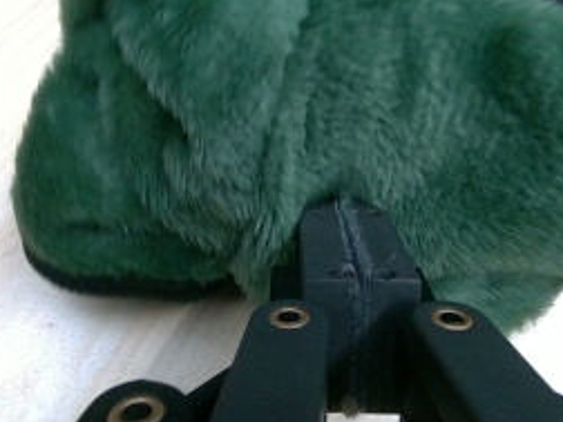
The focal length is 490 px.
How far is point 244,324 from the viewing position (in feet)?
0.40

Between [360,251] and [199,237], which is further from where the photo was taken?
[199,237]

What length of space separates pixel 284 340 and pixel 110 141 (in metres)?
0.06

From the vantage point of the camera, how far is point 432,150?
9.7 cm

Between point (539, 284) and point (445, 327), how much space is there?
33mm

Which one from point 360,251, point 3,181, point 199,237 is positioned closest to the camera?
point 360,251

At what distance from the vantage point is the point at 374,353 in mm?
78

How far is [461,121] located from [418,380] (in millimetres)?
51

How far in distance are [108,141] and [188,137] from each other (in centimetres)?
1.9

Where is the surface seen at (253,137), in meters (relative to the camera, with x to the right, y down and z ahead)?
(-0.006, -0.015, 0.099)

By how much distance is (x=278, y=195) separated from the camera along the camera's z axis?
3.72 inches

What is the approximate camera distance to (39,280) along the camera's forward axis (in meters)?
0.12

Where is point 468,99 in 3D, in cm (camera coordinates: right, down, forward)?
(3.7, -2.2, 9.3)

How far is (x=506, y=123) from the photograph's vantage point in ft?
0.30

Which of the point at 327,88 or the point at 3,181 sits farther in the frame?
the point at 3,181

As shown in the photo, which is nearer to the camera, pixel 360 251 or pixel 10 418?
pixel 360 251

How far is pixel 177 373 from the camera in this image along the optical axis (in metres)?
0.12

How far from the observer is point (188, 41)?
95 mm

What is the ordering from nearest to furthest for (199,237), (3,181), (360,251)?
(360,251), (199,237), (3,181)

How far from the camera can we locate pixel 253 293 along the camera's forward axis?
9.6cm

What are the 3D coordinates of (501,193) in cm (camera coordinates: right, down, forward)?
(4.4, -0.4, 9.5)

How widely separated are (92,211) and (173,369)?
0.137ft

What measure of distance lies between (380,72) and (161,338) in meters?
0.08
